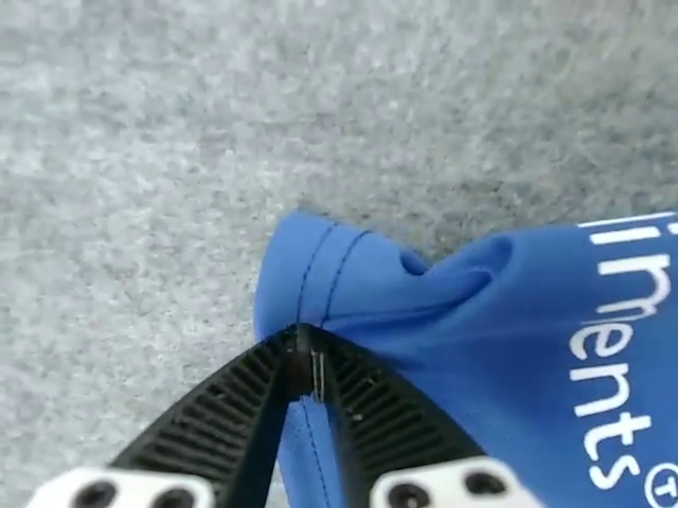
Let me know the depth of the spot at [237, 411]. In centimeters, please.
9.5 cm or so.
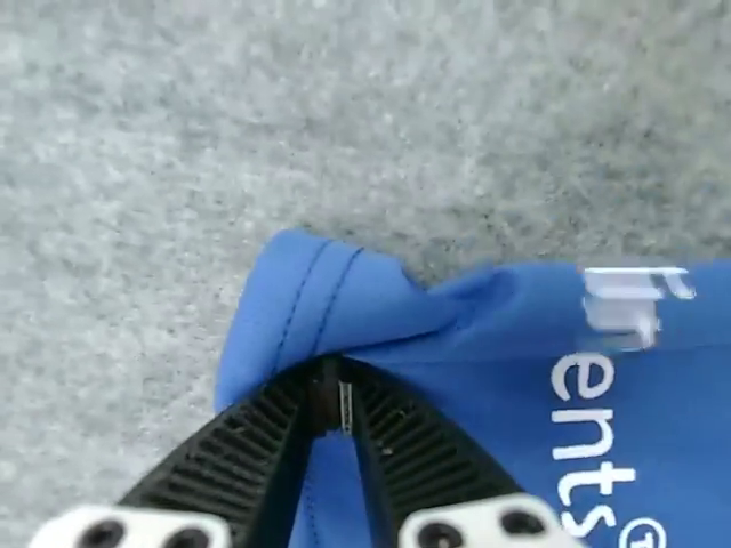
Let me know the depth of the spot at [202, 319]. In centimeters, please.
11.6 cm or so.
